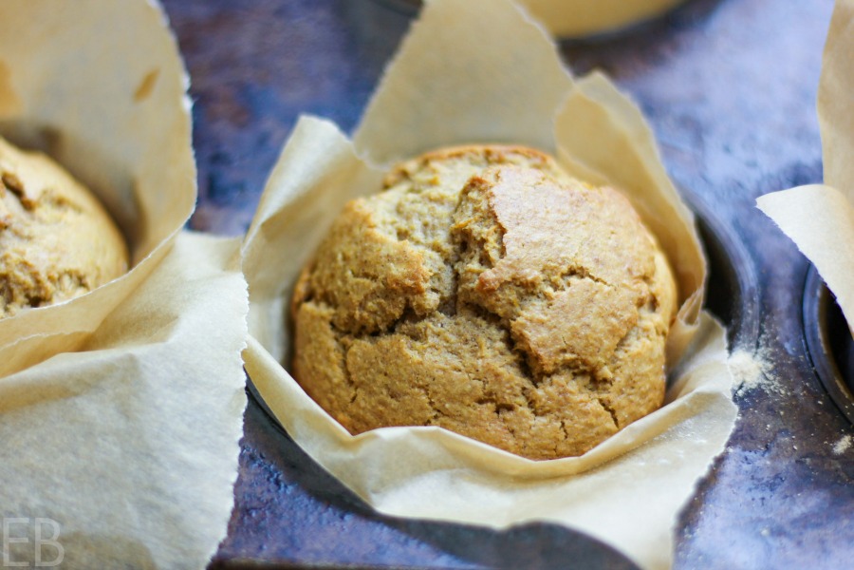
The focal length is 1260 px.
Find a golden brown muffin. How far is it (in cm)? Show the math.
Pixel: (486, 306)
Edge pixels: (295, 297), (671, 314)
Size in pixels = √((671 − 295)² + (314 − 297)²) = 376 px
Actual size ≈ 6.3 cm
Distance from the camera = focal length × actual size / size in pixels = 1260 × 6.3 / 376 = 21.1 cm
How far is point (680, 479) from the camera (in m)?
0.192
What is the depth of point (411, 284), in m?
0.211
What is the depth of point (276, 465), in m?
0.204
